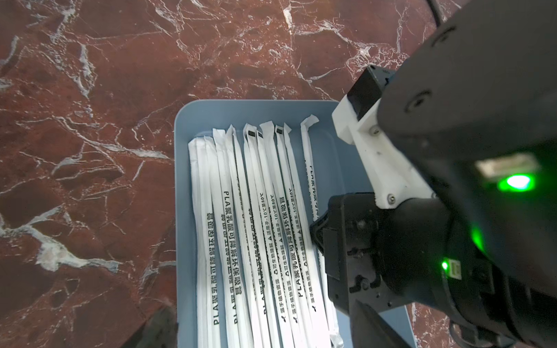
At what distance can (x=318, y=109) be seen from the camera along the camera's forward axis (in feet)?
0.851

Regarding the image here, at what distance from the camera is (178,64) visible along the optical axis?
271mm

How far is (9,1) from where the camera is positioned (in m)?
0.246

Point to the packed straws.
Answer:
(255,228)

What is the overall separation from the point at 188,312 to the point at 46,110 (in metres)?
0.231

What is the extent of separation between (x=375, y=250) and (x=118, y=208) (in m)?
0.216

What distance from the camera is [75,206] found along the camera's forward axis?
0.196m

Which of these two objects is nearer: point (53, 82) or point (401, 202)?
point (401, 202)

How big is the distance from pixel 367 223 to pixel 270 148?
0.135 meters

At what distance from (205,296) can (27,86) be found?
0.265 meters

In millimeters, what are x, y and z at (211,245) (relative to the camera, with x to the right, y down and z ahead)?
(-61, 61, 205)

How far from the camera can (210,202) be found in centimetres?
21.7

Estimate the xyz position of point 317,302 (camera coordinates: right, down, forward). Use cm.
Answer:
(3.5, 11.2, 21.3)

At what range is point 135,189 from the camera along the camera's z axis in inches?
8.40

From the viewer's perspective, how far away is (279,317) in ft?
0.662

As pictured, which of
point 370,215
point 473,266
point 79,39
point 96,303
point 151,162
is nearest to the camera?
point 473,266

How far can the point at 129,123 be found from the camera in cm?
23.3

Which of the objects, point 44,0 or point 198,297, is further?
point 44,0
